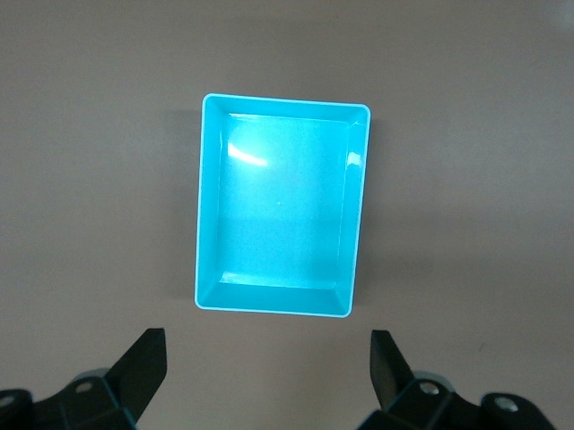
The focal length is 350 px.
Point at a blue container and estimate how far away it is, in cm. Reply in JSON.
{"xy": [282, 170], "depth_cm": 60.7}
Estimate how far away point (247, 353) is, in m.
0.650
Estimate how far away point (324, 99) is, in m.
0.593
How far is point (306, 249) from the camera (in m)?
0.627
